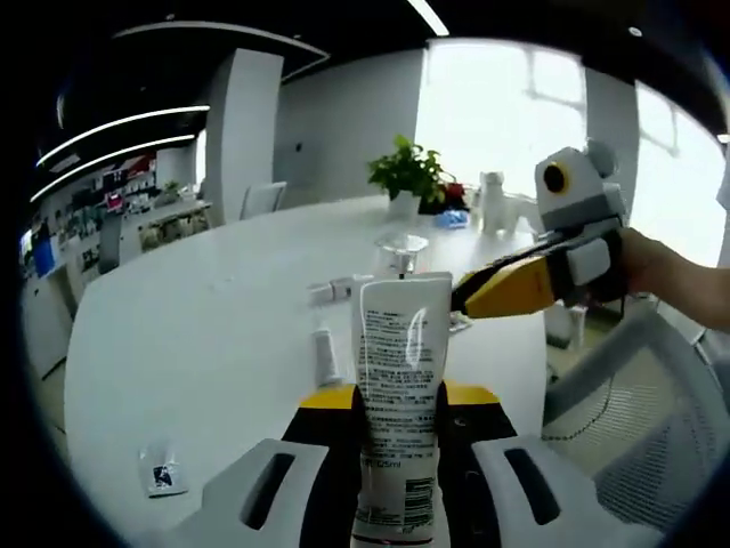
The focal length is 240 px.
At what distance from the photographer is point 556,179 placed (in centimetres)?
14.5

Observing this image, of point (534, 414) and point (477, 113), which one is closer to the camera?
point (534, 414)

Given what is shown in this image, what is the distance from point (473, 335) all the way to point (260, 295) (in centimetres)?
37.5

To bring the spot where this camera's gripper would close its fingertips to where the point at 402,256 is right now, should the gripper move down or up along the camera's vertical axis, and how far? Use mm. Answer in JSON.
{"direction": "up", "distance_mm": 69}

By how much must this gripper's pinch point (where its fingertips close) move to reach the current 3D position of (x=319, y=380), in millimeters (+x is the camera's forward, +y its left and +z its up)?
(99, 67, -50)

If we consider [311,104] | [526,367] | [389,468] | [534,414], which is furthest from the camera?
[311,104]

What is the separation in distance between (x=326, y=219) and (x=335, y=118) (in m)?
2.227

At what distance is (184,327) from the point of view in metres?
0.288

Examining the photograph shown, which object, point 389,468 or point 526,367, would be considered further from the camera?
point 526,367

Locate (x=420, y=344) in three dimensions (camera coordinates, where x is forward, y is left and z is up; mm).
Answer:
(105, -14, -28)

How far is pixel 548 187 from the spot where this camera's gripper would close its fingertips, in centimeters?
18.7

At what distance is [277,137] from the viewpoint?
108.90 inches

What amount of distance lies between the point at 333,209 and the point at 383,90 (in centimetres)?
190.7

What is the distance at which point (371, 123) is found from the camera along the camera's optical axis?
2244 millimetres

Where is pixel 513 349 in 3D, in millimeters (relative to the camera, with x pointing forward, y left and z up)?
(315, -185, -101)

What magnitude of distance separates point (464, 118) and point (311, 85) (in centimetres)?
204.4

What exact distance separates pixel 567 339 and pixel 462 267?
73.5 cm

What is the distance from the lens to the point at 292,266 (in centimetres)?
52.3

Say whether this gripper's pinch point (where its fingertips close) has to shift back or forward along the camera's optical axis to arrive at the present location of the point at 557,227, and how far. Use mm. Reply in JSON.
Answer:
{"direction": "forward", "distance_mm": 42}

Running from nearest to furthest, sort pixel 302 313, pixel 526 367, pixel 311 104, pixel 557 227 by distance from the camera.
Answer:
pixel 557 227, pixel 526 367, pixel 302 313, pixel 311 104

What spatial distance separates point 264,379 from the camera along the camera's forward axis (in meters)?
0.240

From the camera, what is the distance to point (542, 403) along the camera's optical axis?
223mm

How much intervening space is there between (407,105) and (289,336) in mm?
2567

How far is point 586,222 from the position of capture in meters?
0.132

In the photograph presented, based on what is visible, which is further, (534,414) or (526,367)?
(526,367)

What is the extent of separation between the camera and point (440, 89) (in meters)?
1.848

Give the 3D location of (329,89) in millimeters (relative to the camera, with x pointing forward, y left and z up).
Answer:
(2230, 743, 2371)
